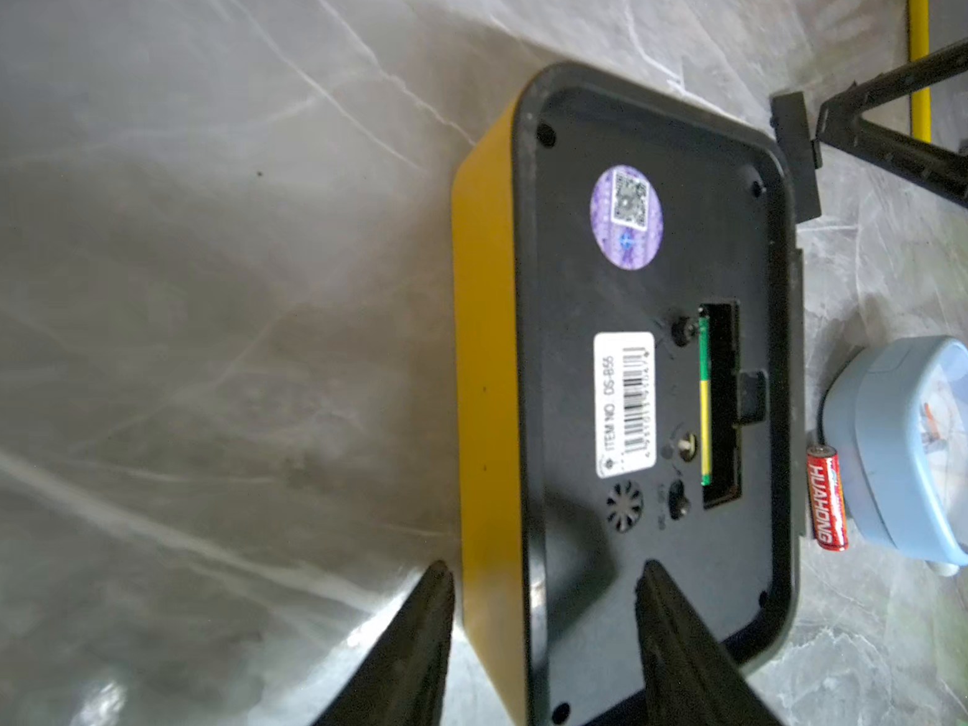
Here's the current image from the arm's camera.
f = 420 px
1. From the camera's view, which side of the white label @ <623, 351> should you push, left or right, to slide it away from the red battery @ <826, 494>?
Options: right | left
right
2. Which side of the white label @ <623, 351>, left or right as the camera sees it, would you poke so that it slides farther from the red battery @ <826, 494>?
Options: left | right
right
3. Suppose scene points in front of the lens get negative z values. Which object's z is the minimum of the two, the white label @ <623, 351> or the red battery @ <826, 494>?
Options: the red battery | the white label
the red battery
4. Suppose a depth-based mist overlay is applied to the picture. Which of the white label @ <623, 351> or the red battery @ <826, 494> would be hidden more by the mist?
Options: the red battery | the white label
the red battery
